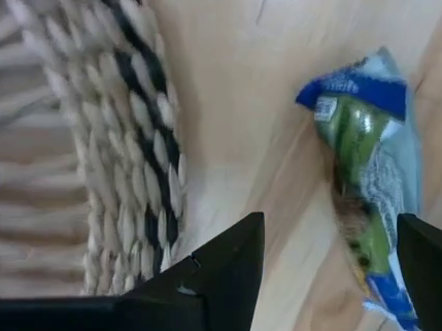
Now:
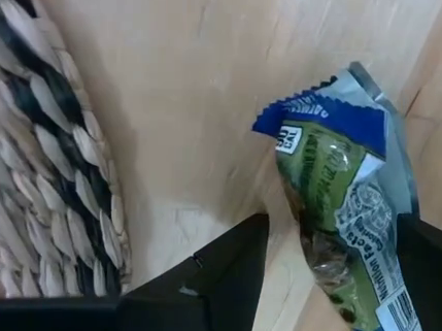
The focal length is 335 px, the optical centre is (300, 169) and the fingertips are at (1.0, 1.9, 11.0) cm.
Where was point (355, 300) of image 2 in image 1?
[372, 246]
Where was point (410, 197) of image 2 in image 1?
[417, 163]
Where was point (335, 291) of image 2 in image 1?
[355, 238]
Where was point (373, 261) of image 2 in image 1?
[387, 215]
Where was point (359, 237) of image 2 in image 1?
[375, 195]
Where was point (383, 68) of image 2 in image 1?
[398, 55]
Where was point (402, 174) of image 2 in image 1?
[410, 144]
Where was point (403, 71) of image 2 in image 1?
[412, 59]
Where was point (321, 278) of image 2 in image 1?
[344, 222]
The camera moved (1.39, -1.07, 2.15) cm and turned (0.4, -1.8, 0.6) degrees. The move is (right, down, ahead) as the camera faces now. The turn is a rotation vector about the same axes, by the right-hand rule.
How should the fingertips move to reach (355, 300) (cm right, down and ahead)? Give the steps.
In image 1: (372, 246)
Lens distortion: small
With the camera's turn undone = (372, 246) rotated by (-0.4, 1.8, -0.6) degrees = (384, 248)
Shift in y = 248 - 300 = -52 px
Pixels from centre = 248 - 169 = 79 px
Depth = (focal length · move down - pixels from centre · move ahead) / shift = (335 · (-1.07) - 79 · 2.15) / (-52) = (-358.45 - 169.85) / (-52) = -528.3 / (-52) = 10.2 cm
Right of the camera = (x - centre x) · depth / focal length = (355 - 300) · 10.2 / 335 = 1.7 cm
Down from the camera = (y - centre y) · depth / focal length = (300 - 169) · 10.2 / 335 = 4.0 cm
Offset = (right, down, depth) - fingertips = (1.7, 4.0, 10.2) - (1.0, 1.9, 11.0) = (0.7, 2.1, -0.8) cm
Between the fingers? maybe
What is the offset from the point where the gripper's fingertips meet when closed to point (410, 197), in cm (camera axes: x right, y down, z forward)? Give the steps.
In image 1: (417, 163)
Lens distortion: small
With the camera's turn undone = (417, 163) rotated by (-0.4, 1.8, -0.6) degrees = (429, 164)
Shift in y = 164 - 197 = -33 px
Pixels from centre = 164 - 169 = -5 px
Depth = (focal length · move down - pixels from centre · move ahead) / shift = (335 · (-1.07) - (-5) · 2.15) / (-33) = (-358.45 - (-10.75)) / (-33) = -347.7 / (-33) = 10.5 cm
Right of the camera = (x - centre x) · depth / focal length = (410 - 300) · 10.5 / 335 = 3.4 cm
Down from the camera = (y - centre y) · depth / focal length = (197 - 169) · 10.5 / 335 = 0.9 cm
Offset = (right, down, depth) - fingertips = (3.4, 0.9, 10.5) - (1.0, 1.9, 11.0) = (2.4, -1.0, -0.5) cm
Between the fingers? maybe
